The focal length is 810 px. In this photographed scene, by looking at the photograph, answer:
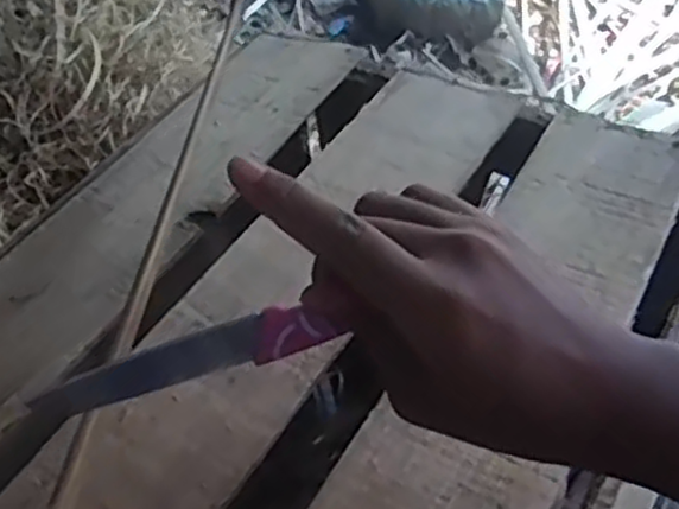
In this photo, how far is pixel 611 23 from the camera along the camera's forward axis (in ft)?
4.668

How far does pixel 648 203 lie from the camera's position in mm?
500

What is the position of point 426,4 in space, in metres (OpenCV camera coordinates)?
(0.137, -0.399, 1.269)

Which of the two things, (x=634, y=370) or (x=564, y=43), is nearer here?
(x=634, y=370)

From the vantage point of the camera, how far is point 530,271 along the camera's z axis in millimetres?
308

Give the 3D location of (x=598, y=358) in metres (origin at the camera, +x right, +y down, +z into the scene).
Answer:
(0.093, 0.037, 0.305)

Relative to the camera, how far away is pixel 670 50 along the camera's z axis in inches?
53.94

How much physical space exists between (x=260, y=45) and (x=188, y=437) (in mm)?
339

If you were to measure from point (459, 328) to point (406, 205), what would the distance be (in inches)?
2.51

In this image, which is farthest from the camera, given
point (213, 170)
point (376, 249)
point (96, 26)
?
point (96, 26)

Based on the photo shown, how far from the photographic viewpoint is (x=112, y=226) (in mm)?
490

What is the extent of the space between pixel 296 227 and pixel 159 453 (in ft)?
0.551

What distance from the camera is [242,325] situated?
324 mm

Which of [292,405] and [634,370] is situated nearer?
[634,370]

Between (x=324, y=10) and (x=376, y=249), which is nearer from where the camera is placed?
(x=376, y=249)

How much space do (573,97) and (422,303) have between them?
102.2 cm

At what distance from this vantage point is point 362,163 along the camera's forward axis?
1.724ft

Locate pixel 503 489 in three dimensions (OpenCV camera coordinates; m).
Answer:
(0.073, 0.105, 0.381)

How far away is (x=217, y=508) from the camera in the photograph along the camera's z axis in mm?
376

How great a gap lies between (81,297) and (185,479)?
0.132 meters

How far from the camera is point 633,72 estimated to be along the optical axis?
4.377 ft

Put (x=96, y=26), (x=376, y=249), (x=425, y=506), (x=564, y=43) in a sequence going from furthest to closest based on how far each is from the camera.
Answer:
1. (x=564, y=43)
2. (x=96, y=26)
3. (x=425, y=506)
4. (x=376, y=249)

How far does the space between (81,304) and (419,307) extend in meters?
0.244
